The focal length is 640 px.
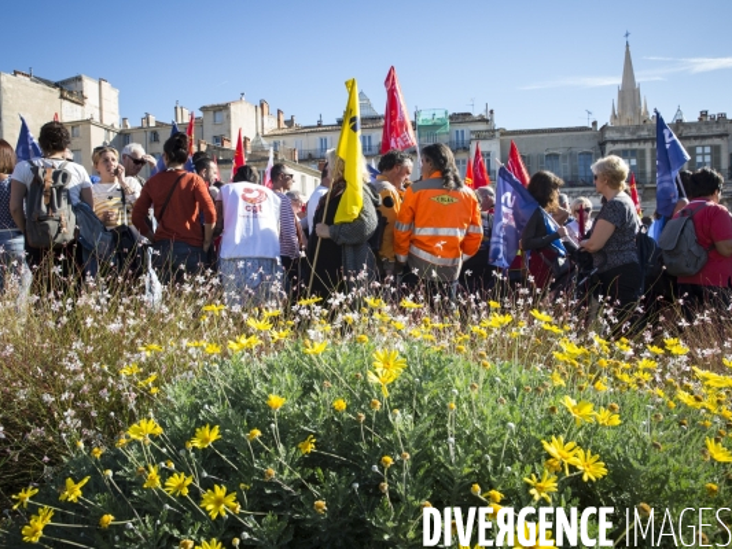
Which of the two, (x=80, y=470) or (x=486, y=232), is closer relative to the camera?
(x=80, y=470)

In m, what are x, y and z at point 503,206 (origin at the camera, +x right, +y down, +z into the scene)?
(1.44, -0.71, 6.76)

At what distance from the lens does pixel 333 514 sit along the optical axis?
2133 mm

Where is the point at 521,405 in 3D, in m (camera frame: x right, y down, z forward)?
(0.62, 0.52, 2.57)

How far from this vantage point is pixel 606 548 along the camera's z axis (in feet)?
6.11

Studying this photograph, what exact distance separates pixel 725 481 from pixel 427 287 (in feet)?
11.7

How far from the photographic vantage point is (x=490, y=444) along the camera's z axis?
2.24 meters

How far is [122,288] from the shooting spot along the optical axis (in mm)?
5002

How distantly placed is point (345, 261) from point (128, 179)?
237cm

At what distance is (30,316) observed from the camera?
3911mm

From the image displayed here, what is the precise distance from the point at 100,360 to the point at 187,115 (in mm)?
54452

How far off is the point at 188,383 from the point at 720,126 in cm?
5489

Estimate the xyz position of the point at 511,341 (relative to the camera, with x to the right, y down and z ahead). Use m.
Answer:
(0.96, 0.44, 4.25)

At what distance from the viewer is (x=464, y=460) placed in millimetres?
2132

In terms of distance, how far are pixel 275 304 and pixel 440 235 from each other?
1.74 m

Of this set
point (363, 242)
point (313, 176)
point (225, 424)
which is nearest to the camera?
point (225, 424)

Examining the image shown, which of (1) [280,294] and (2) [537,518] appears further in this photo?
(1) [280,294]

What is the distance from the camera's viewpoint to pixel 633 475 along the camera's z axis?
213 centimetres

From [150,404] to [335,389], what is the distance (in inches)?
48.2

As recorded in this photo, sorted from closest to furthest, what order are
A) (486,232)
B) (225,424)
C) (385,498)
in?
(385,498), (225,424), (486,232)

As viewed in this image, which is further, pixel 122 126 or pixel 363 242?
pixel 122 126

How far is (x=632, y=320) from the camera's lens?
237 inches

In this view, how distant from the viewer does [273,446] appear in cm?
237
